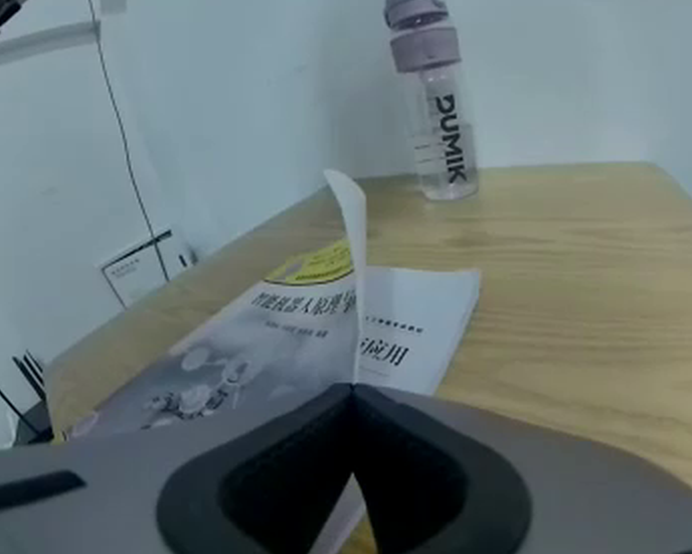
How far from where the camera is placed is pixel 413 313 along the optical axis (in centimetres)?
19.1

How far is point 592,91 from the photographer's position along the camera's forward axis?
0.304 metres

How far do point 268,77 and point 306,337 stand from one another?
2.082ft

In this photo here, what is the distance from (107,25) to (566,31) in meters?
1.315

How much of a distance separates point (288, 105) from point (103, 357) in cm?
58.1

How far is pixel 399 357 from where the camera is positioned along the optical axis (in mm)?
166

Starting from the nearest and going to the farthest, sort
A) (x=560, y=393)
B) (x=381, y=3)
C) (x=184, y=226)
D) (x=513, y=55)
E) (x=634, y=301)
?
1. (x=560, y=393)
2. (x=634, y=301)
3. (x=513, y=55)
4. (x=381, y=3)
5. (x=184, y=226)

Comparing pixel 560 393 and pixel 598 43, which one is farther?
pixel 598 43

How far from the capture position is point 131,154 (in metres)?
0.906

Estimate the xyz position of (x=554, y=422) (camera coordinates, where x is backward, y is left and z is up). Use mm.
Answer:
(-118, -92, -68)

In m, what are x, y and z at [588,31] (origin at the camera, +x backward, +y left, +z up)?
(-0.260, -0.331, 0.319)

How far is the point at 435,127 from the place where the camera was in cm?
33.0

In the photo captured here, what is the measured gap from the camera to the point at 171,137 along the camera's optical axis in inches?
34.69

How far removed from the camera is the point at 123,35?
0.729m

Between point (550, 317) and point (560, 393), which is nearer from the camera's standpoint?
point (560, 393)

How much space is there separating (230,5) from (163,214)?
0.777 m

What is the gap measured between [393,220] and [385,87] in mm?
283

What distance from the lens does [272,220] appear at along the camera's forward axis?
1.705ft

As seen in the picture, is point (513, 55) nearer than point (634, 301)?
No

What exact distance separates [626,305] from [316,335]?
0.199 metres

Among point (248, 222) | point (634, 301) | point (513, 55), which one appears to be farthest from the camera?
point (248, 222)

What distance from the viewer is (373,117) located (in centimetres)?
52.1

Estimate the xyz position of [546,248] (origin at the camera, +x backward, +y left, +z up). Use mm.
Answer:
(-229, -169, 20)
